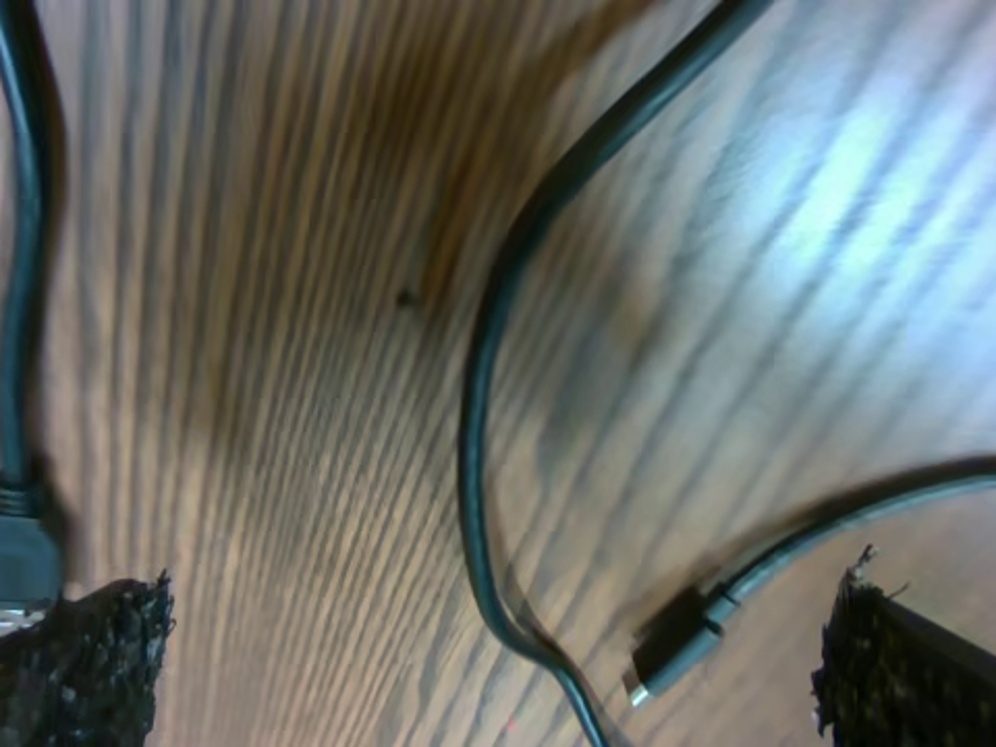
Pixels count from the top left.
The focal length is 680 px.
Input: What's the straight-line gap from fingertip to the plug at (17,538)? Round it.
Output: The distance separating the plug at (17,538) from the fingertips is 11 centimeters.
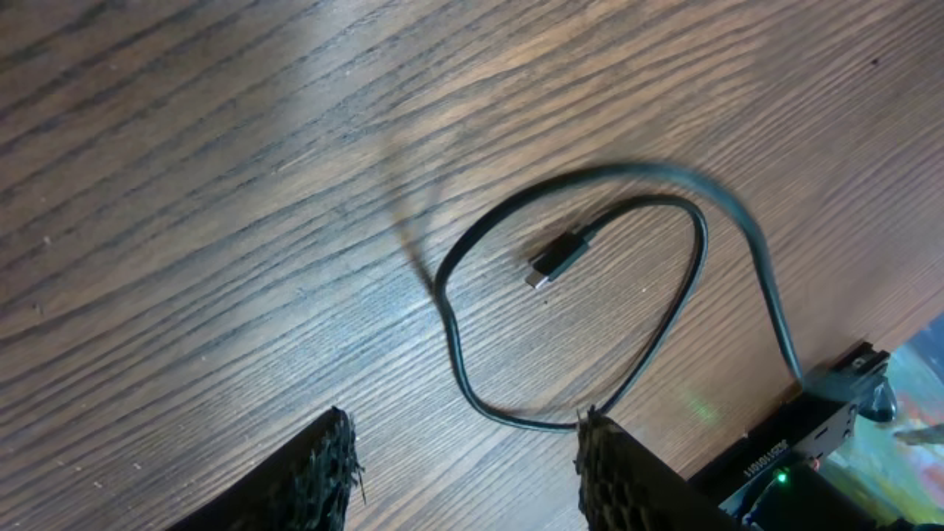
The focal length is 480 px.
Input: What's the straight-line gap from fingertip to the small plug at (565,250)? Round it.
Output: The distance separating the small plug at (565,250) from the fingertips is 12 centimeters.
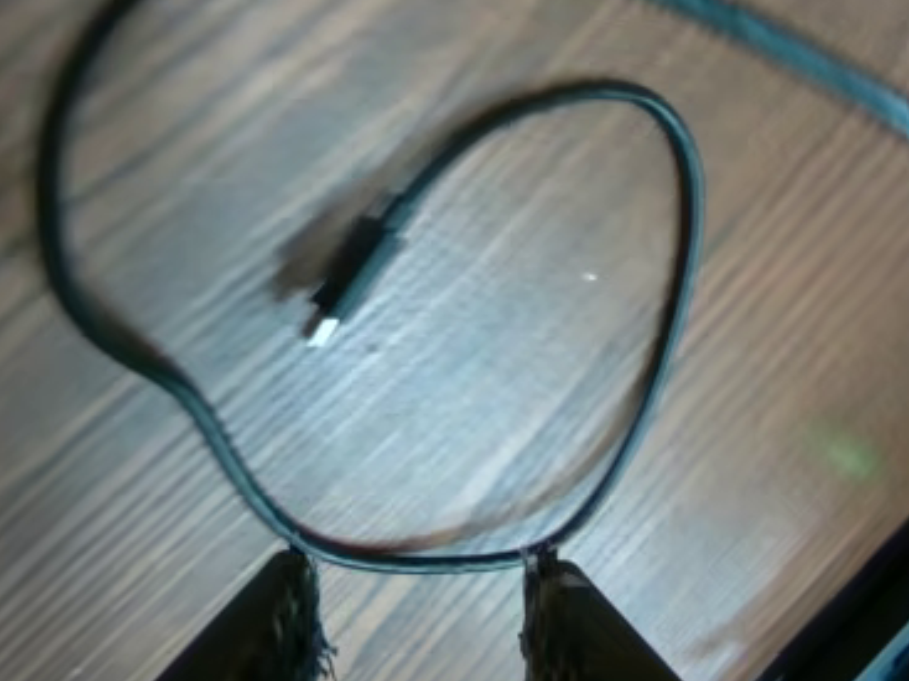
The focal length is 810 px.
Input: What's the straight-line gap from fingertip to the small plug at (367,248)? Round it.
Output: The distance separating the small plug at (367,248) from the fingertips is 10 centimeters.
